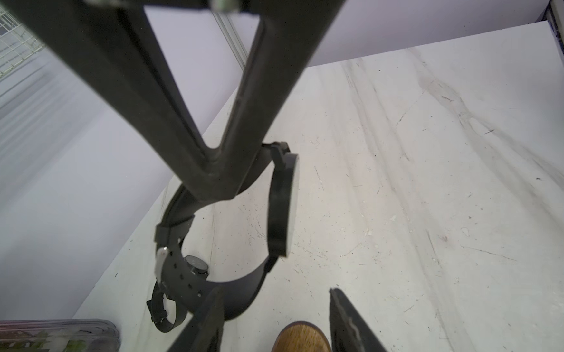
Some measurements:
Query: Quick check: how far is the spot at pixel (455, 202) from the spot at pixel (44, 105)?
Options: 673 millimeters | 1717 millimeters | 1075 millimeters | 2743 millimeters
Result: 673 millimeters
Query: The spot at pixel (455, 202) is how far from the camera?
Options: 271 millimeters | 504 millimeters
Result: 271 millimeters
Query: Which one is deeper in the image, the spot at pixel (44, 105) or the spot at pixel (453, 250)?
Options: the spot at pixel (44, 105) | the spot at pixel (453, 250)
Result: the spot at pixel (44, 105)
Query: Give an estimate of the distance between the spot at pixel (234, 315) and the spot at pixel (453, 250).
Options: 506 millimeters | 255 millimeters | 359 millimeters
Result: 255 millimeters
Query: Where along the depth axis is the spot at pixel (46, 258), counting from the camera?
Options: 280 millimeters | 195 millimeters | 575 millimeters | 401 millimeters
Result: 401 millimeters
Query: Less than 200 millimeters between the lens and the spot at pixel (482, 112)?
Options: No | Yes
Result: No
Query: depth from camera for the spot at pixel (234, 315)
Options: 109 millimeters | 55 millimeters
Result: 109 millimeters
